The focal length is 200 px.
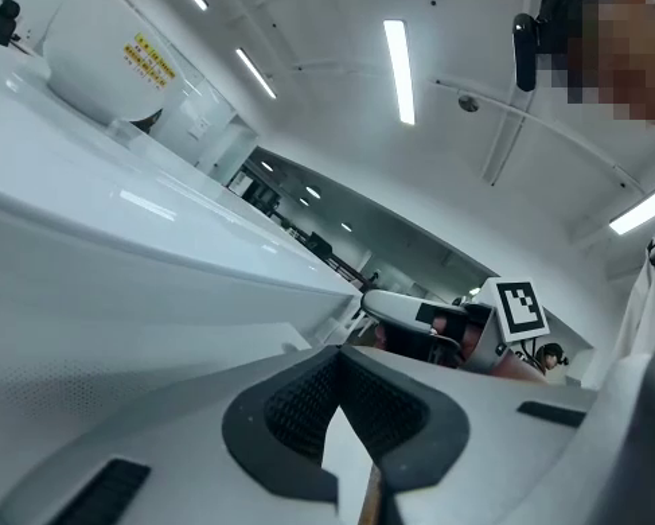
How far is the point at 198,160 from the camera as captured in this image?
4.067m

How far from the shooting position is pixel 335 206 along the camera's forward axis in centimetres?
499.5

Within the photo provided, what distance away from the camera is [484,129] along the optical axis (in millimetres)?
1895

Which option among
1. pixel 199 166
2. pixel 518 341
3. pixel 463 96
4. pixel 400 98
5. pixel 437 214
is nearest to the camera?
pixel 518 341

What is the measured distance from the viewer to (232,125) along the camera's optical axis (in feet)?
13.603

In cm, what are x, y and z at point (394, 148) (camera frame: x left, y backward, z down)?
(-118.2, -316.4, -201.1)

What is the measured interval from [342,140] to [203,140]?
322.3cm

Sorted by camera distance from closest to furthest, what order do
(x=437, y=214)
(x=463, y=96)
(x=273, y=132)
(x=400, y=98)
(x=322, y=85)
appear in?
(x=463, y=96) < (x=400, y=98) < (x=437, y=214) < (x=322, y=85) < (x=273, y=132)

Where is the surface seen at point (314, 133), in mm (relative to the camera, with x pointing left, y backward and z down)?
(323, -4021, -2854)

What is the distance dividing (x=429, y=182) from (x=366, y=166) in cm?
117.0

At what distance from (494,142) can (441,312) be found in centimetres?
300.2

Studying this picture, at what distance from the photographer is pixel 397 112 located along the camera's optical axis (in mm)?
2698

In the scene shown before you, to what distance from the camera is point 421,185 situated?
9.678 ft

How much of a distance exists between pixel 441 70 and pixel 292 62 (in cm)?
317.8

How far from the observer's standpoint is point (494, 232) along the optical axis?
2.422 meters

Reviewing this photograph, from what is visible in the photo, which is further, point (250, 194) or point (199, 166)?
point (199, 166)

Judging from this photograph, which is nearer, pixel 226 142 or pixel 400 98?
pixel 400 98

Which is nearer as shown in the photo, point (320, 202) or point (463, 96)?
point (463, 96)

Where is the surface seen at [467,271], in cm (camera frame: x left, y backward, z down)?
(-294.7, -376.3, 22.0)

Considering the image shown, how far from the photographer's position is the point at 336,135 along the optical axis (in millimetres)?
3733

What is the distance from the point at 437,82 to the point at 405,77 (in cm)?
102.0

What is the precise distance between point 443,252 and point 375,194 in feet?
6.652

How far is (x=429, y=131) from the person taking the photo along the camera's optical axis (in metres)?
2.607
